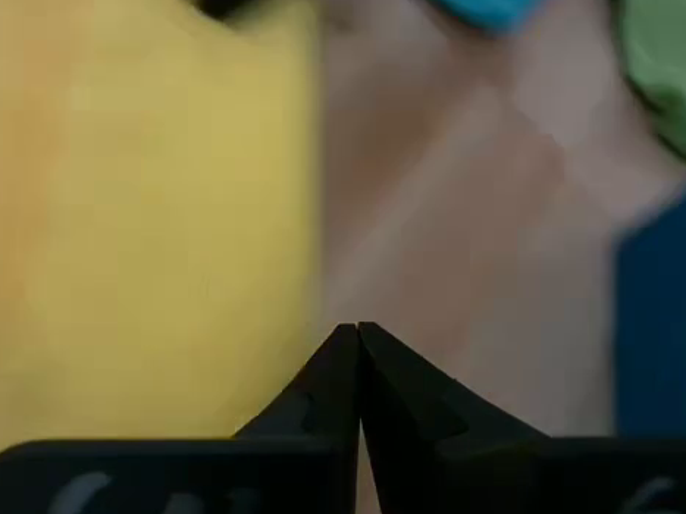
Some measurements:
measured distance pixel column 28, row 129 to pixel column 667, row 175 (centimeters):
24.8
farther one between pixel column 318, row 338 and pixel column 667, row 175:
pixel column 667, row 175
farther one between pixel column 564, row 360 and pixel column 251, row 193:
pixel column 564, row 360
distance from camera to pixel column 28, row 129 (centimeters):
11.3
